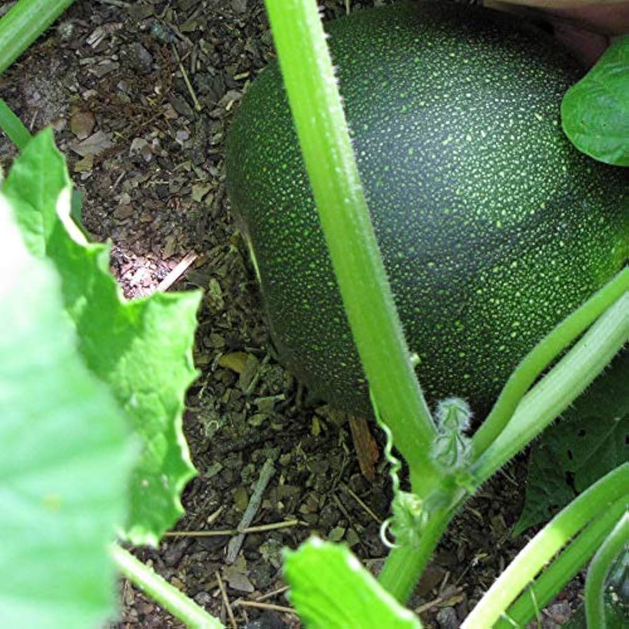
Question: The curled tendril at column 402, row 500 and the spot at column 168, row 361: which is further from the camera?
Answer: curled tendril at column 402, row 500

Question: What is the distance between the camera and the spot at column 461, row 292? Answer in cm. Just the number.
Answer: 76.0

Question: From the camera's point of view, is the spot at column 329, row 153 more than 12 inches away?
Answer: Yep.

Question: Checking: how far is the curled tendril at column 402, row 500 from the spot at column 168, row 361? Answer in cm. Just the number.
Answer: 15.2

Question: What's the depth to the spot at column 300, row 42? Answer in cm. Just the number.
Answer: 59.2

